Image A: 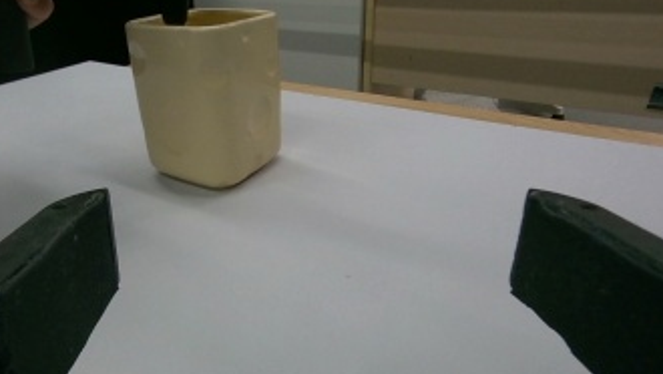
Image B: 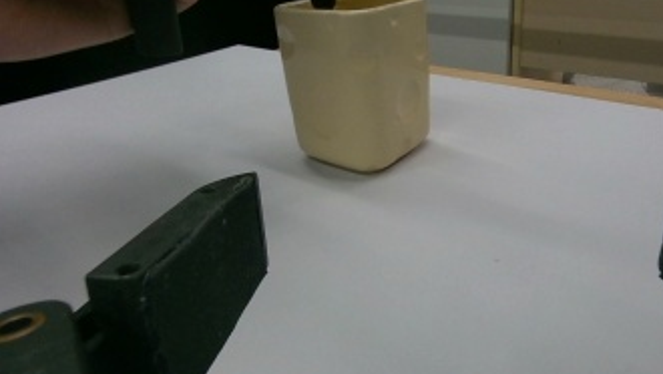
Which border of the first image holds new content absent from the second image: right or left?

right

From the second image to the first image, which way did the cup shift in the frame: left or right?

left

